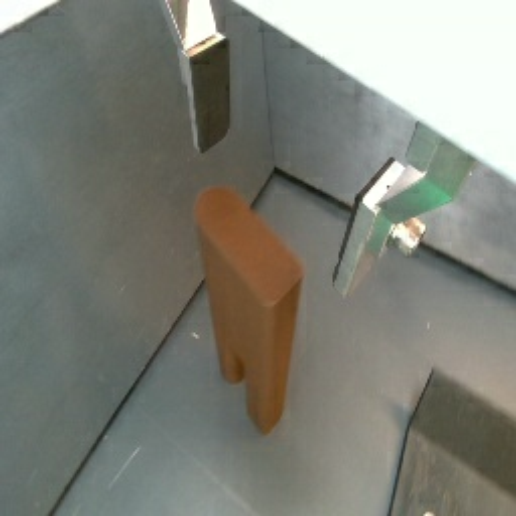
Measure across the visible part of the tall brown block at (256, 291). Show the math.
Physical size ~ 14.8 cm
Edge pixels: (241, 198), (277, 421)
Size in the image = sqrt((277 - 241)**2 + (421 - 198)**2) = 226 px
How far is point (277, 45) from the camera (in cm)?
38.0
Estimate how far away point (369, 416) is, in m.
0.26
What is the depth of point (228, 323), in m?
0.19
